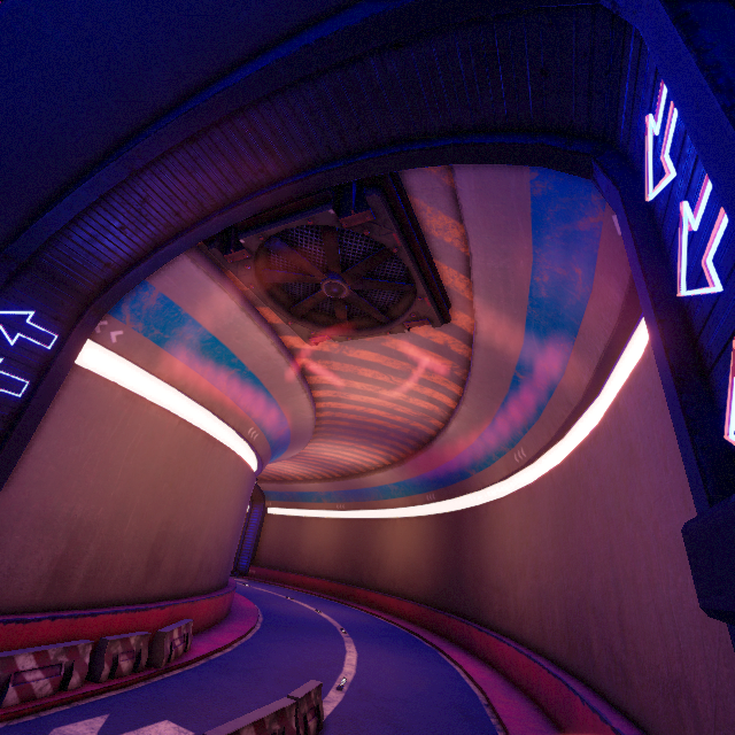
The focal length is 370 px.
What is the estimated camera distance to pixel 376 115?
7.10m

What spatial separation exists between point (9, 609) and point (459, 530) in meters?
22.7

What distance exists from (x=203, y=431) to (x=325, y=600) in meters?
27.5

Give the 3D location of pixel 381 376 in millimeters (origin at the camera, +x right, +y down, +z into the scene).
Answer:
(733, 440, 18766)

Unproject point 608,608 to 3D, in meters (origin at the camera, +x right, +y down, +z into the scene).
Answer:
(5.98, 5.98, 9.13)

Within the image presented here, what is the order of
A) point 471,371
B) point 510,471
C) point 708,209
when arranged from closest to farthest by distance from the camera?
point 708,209 → point 471,371 → point 510,471

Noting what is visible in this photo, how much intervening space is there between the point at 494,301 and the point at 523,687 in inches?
571

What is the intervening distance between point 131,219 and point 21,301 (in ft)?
11.2

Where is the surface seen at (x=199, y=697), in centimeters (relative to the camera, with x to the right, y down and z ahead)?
(-442, 867, 965)

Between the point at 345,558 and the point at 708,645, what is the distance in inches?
1525

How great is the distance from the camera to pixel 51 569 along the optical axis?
10023 mm

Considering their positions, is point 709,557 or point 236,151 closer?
point 709,557

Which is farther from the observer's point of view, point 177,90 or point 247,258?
point 247,258

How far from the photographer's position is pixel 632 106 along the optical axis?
14.1 ft

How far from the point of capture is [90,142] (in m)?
8.56

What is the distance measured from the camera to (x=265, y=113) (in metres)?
7.65

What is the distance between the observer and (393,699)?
11.5m

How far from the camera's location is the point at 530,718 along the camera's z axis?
11.2 meters

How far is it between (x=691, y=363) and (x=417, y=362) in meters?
13.5

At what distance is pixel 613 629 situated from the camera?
879 cm

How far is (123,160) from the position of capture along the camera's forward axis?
27.3 feet

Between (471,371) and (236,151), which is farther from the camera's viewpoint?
(471,371)

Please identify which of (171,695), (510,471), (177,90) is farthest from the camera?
(510,471)
